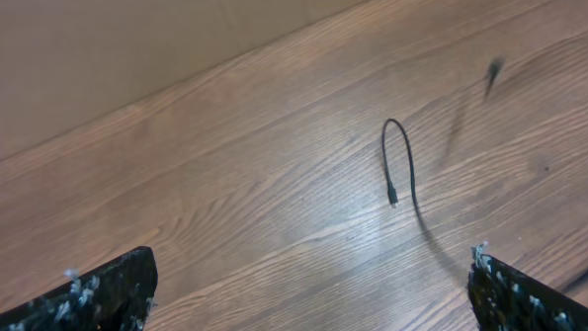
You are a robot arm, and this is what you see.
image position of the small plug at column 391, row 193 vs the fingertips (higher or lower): higher
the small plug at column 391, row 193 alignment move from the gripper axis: right: 12.1 centimeters, down: 21.7 centimeters
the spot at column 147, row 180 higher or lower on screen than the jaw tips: higher
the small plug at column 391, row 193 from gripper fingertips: 44.8 centimeters
